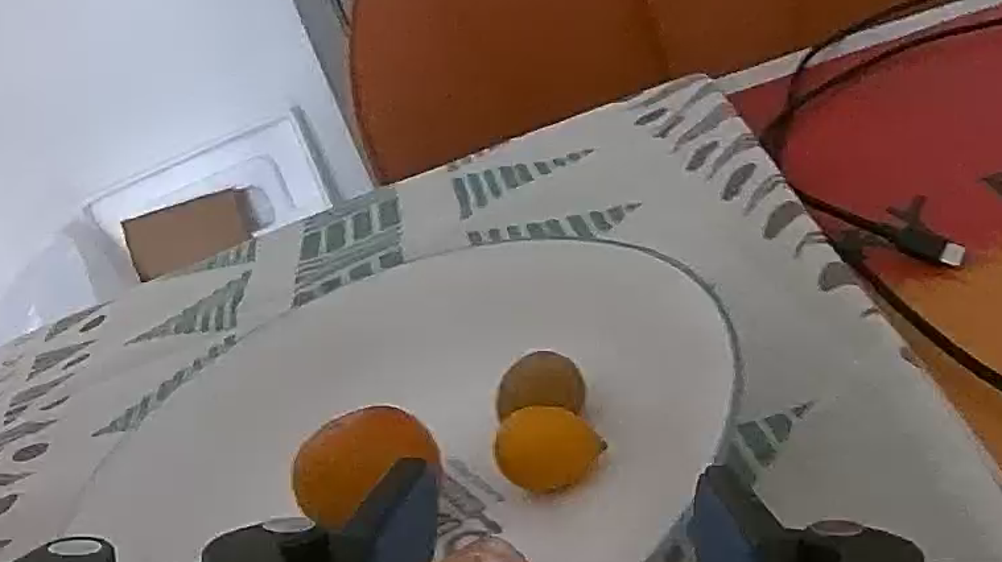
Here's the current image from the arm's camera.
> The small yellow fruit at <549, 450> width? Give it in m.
roughly 0.026 metres
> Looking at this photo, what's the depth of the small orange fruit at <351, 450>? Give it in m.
Maybe 0.259 metres.
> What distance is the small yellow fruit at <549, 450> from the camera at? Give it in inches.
I'd estimate 10.2 inches.
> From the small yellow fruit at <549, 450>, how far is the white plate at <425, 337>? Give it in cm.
About 8.6 centimetres, straight-line.
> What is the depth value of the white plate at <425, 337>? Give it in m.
Estimated at 0.331 metres.
